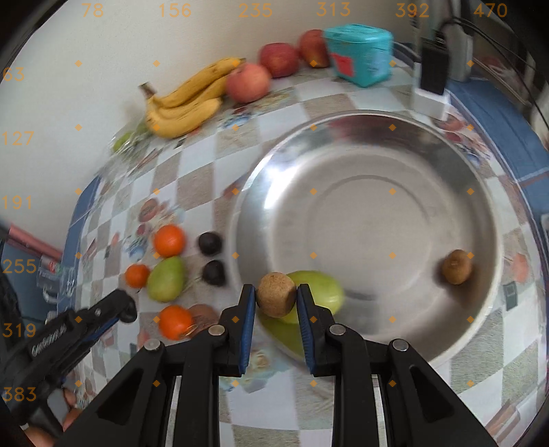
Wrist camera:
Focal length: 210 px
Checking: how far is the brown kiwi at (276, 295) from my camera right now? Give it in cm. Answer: Depth: 11.6 cm.
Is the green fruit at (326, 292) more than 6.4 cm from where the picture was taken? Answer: Yes
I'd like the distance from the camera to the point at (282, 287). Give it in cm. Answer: I'd estimate 11.7 cm.
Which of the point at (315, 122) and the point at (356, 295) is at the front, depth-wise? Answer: The point at (356, 295).
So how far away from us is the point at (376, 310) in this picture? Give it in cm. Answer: I'd say 14.2 cm.
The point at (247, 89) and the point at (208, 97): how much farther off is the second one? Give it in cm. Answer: The point at (208, 97) is 4.1 cm farther back.
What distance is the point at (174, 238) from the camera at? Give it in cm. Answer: It's roughly 21.2 cm from the lens.
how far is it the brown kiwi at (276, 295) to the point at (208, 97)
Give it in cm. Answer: Estimated: 35.6 cm.
